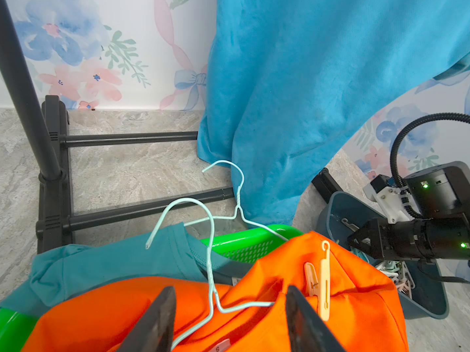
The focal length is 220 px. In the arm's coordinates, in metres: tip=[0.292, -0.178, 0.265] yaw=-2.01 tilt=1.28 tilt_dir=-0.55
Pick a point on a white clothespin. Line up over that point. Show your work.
White clothespin: at (318, 287)
Where the gripper would land: (182, 346)
Error right in the picture ≈ 0.147 m
Error up in the picture ≈ 0.057 m
Picture right, in the arm's axes = (cos(yaw), sin(yaw)) = (cos(-2.01), sin(-2.01)) = (-0.425, -0.905)
Picture up, in the arm's axes = (-sin(yaw), cos(yaw)) = (0.905, -0.425)
Move = error right × picture right + error up × picture up = 0.147 × (-0.425, -0.905) + 0.057 × (0.905, -0.425) = (-0.011, -0.157) m
New position = tip + move = (0.292, -0.178) + (-0.011, -0.157) = (0.281, -0.335) m
Length of the move = √((-0.011)² + (-0.157)²) = 0.157 m
Already lined up (within 0.02 m)? 0.157 ≥ 0.02, so no
